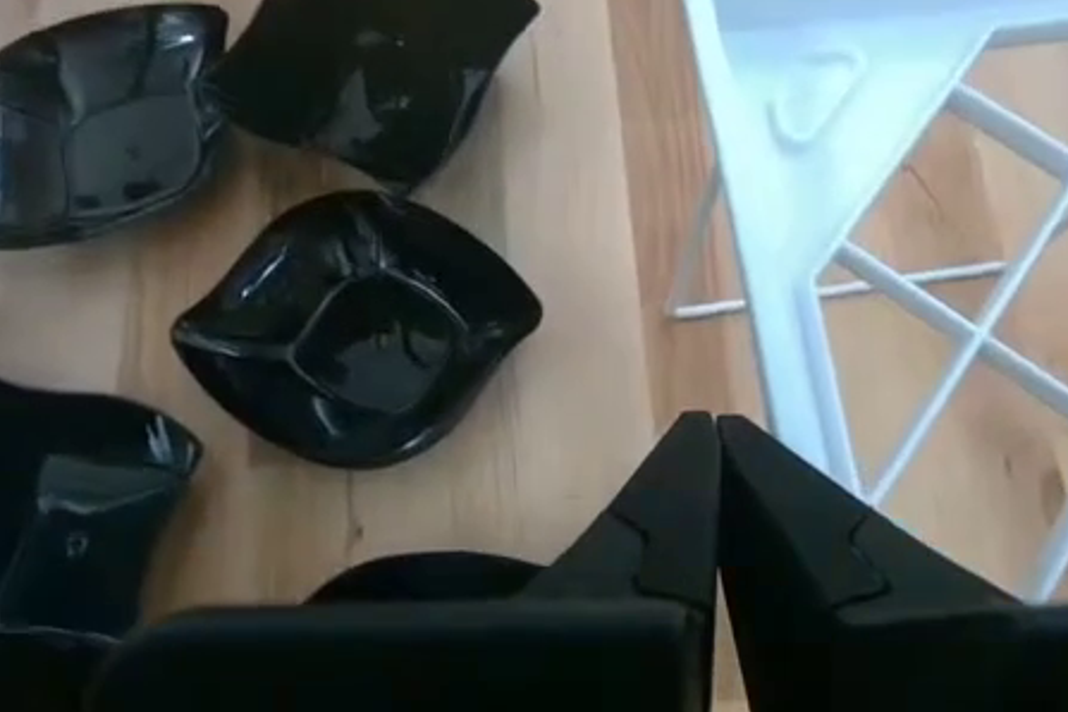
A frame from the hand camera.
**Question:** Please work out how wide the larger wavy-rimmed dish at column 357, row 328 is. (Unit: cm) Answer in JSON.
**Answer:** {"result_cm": 8.7}

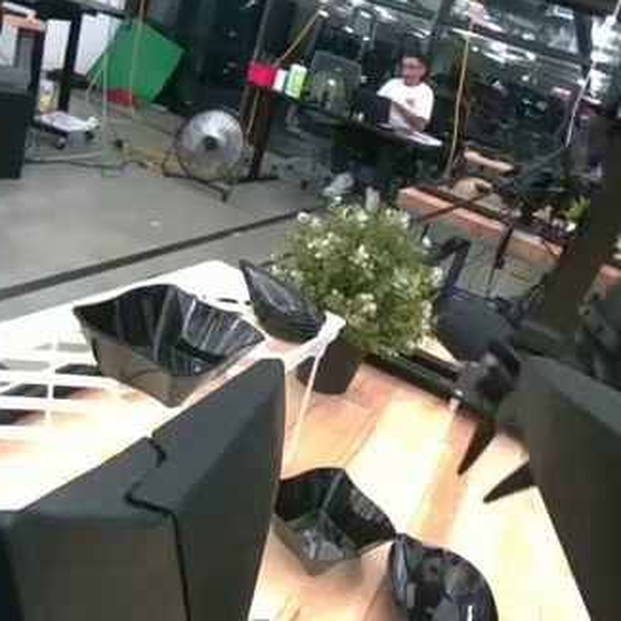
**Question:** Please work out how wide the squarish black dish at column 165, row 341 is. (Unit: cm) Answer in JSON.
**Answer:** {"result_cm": 8.7}

